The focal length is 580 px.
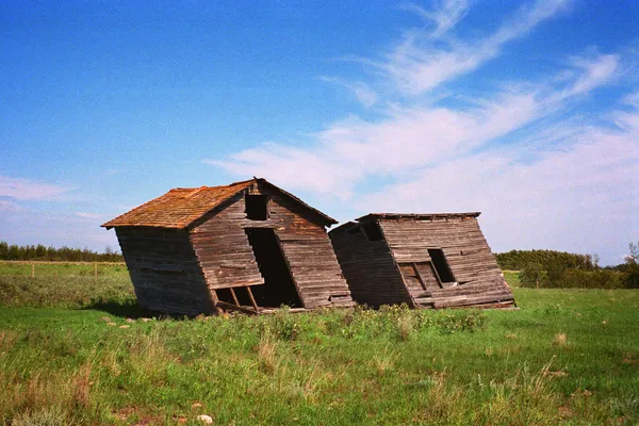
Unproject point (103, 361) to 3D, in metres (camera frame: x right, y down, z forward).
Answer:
(-3.68, 2.54, 9.95)

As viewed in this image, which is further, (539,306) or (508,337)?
(539,306)

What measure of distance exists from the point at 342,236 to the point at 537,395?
19882mm

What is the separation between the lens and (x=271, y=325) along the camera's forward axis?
1480 cm

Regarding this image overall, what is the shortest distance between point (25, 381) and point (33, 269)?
3710cm

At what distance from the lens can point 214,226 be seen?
21.0 m

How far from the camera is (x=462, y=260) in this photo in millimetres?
27234

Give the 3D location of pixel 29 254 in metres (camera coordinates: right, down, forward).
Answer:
(-26.65, 3.77, 53.50)

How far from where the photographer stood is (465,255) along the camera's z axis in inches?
1080

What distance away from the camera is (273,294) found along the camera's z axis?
92.9ft

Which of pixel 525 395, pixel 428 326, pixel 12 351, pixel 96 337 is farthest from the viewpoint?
pixel 428 326

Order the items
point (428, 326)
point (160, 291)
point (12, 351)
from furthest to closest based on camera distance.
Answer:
point (160, 291) > point (428, 326) > point (12, 351)

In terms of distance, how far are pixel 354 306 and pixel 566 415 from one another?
1517cm

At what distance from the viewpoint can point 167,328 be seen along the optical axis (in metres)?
15.1

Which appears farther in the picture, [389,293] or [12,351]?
[389,293]

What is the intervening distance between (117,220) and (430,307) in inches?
557

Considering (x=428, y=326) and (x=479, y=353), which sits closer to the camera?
(x=479, y=353)

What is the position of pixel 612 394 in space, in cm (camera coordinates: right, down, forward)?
(457, 283, 908)

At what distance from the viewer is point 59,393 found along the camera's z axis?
7461 mm

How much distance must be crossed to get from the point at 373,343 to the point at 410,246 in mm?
12636

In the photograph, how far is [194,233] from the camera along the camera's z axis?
67.4ft

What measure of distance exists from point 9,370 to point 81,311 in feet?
47.0

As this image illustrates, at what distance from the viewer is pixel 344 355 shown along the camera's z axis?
1218cm
